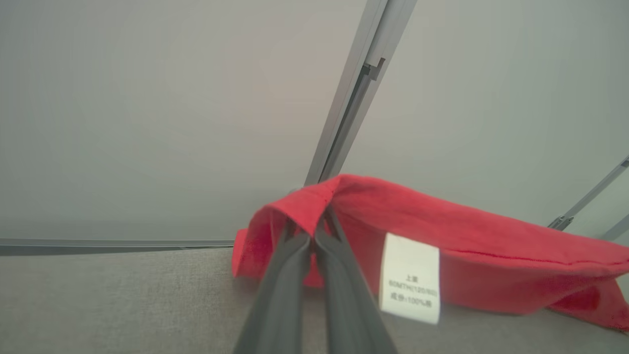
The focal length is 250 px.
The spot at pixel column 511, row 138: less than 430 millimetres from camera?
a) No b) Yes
a)
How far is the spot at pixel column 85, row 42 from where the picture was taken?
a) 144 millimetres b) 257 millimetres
b)
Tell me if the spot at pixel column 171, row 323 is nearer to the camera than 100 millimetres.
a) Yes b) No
b)
